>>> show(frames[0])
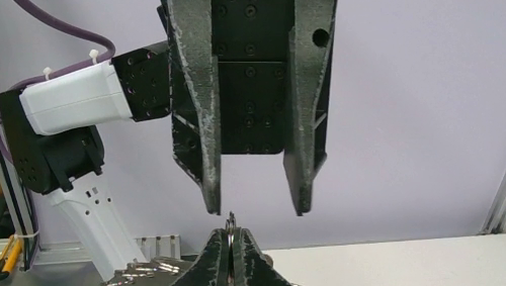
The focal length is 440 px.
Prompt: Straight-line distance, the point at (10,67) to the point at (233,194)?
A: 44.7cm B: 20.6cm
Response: A

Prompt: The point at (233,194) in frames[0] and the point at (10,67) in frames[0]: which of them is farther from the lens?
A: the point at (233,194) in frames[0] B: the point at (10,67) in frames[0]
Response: A

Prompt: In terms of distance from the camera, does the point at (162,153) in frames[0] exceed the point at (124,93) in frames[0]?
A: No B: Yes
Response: B

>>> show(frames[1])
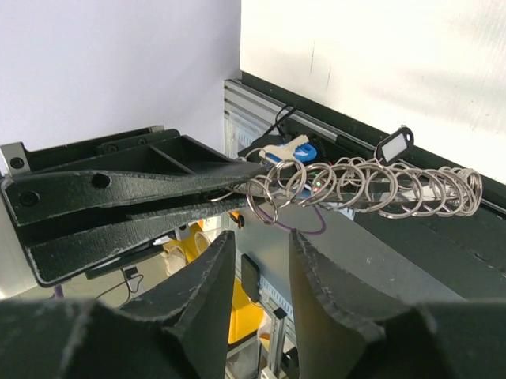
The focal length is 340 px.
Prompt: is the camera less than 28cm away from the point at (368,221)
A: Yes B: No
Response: B

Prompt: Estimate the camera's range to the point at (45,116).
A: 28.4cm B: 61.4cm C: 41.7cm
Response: B

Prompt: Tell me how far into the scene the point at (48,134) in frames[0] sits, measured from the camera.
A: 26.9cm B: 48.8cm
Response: B

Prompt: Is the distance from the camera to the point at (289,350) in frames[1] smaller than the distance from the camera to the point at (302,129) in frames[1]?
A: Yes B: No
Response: B

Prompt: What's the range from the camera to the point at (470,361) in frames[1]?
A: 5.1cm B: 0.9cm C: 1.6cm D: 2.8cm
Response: D

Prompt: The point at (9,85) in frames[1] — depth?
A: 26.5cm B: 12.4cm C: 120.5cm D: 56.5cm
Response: D

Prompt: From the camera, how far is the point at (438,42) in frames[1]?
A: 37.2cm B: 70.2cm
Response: A

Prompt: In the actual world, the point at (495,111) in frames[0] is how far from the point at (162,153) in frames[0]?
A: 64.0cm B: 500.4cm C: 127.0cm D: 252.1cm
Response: A

